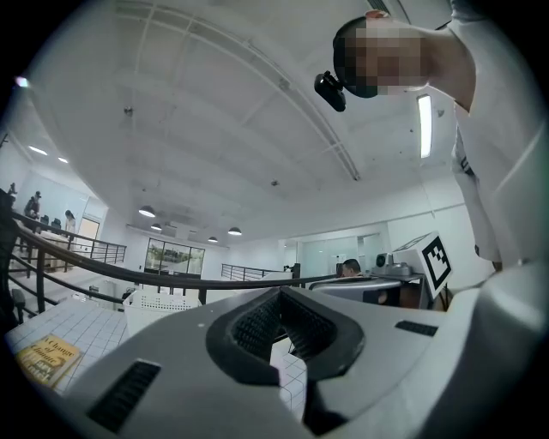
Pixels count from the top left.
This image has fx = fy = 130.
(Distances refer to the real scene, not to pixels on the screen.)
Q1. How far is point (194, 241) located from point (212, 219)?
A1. Somewhere around 1.66 m.

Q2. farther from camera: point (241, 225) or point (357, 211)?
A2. Farther: point (241, 225)

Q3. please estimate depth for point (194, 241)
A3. 6.26 m or so.

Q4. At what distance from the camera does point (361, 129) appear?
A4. The camera is 1.78 m from point (361, 129).

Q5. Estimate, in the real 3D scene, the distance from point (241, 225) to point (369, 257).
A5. Just about 5.76 m.

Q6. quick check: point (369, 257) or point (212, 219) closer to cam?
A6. Point (369, 257), I think.

